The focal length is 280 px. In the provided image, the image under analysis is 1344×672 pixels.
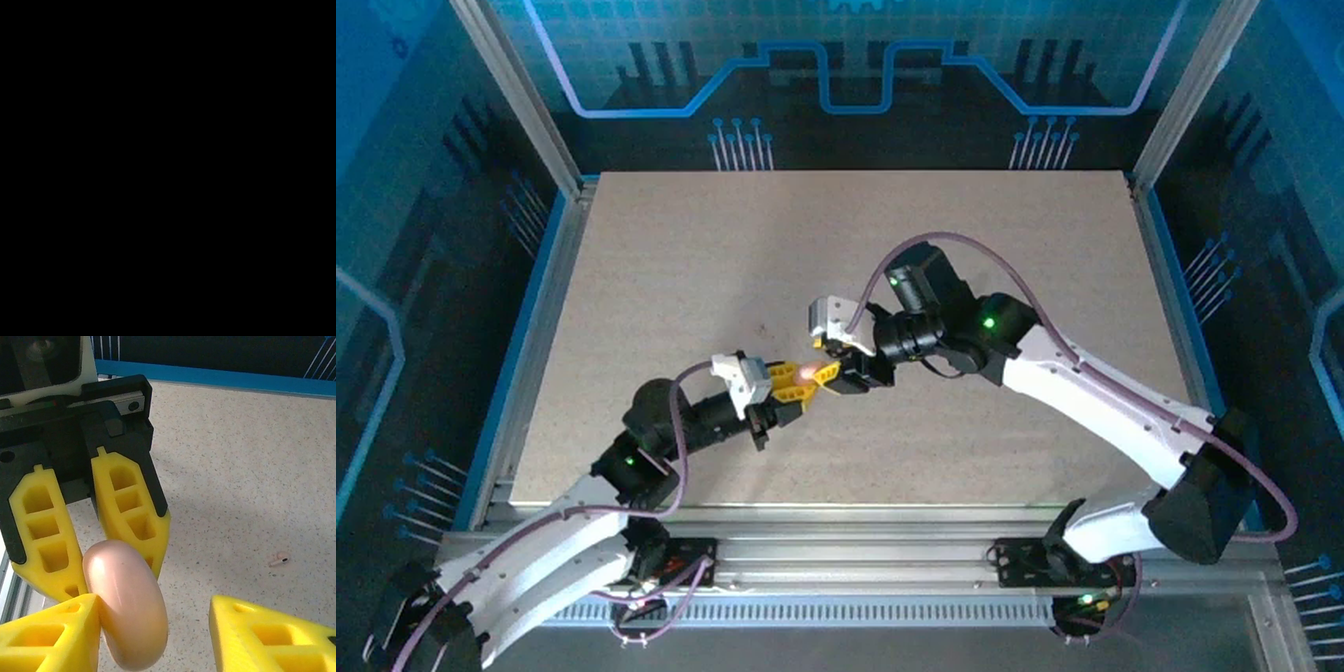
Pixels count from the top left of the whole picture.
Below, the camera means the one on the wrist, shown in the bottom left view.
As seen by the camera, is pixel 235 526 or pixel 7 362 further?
pixel 235 526

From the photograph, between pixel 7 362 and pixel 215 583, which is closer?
pixel 7 362

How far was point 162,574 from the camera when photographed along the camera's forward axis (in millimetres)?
356

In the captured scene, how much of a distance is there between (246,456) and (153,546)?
41.3 cm

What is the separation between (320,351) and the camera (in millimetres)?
609

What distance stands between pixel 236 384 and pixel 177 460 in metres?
0.28

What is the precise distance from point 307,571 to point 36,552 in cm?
38.4

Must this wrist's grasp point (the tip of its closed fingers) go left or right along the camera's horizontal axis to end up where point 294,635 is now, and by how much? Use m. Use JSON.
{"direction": "right", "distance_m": 0.035}

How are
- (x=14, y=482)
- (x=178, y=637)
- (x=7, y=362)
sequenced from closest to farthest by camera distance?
(x=7, y=362), (x=14, y=482), (x=178, y=637)

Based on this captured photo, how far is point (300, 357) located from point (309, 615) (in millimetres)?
548

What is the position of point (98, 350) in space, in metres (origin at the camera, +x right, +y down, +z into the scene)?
(-0.152, -0.335, 0.589)

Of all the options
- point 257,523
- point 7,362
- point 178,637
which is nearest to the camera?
point 7,362

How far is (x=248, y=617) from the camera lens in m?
0.07

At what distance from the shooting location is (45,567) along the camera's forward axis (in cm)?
10.2

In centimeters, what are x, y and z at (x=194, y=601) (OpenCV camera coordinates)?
(3.3, 12.2, 34.3)

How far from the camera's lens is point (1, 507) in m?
0.10

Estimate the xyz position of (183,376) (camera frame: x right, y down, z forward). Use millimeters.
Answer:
(34, -283, 610)

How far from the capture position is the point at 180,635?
321mm

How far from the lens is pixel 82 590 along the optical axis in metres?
0.10

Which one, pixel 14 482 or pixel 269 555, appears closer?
pixel 14 482

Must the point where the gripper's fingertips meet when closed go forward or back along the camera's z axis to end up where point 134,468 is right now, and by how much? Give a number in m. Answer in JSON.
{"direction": "forward", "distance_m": 0.025}

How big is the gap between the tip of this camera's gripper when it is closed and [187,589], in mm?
270

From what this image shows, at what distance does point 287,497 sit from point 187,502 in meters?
0.17

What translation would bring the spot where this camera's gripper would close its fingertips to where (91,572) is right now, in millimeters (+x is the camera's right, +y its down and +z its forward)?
(-23, -12, 1)

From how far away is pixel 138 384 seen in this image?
0.451 ft

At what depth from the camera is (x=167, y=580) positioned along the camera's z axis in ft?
1.16

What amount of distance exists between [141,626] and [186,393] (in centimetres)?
54.4
